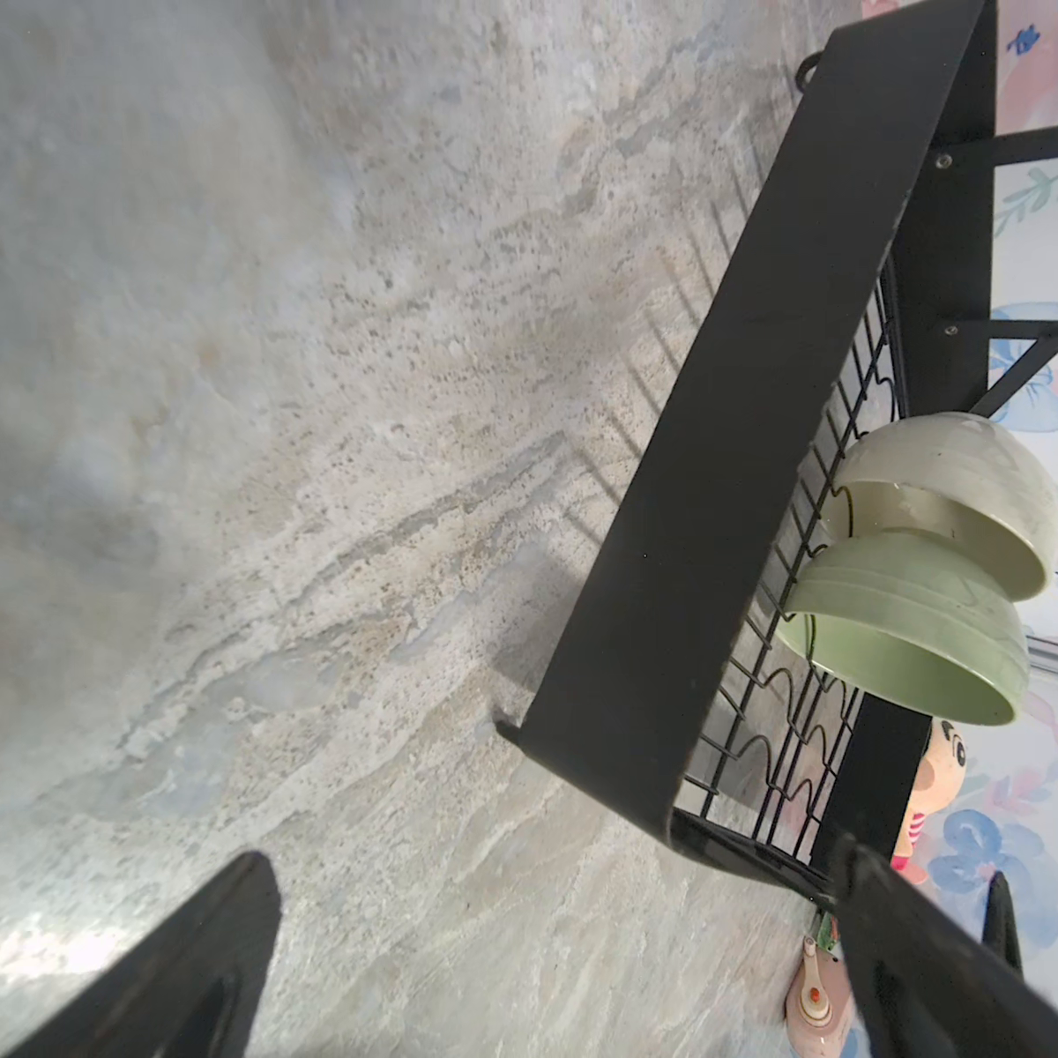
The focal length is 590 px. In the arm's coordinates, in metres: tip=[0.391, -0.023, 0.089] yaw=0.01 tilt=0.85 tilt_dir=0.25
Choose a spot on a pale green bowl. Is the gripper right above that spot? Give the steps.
Pale green bowl: pixel (899, 614)
Where the gripper would land: (330, 698)
Error right in the image ≈ 0.216 m
Error up in the image ≈ -0.028 m, after correcting for the viewing angle (in raw pixels, the point is above the landing spot)
Image right, in the arm's axes = (cos(yaw), sin(yaw)) = (cos(0.01), sin(0.01)) = (1.000, 0.010)
Image up, in the arm's axes = (-sin(yaw), cos(yaw)) = (-0.010, 1.000)
Move = error right × image right + error up × image up = 0.216 × (1.000, 0.010) + (-0.028) × (-0.010, 1.000) = (0.216, -0.026) m
Target = tip + move = (0.391, -0.023) + (0.216, -0.026) = (0.607, -0.049) m
Length of the move = √(0.216² + (-0.026)²) = 0.218 m
Lined up (within 0.02 m)? 0.218 ≥ 0.02, so no
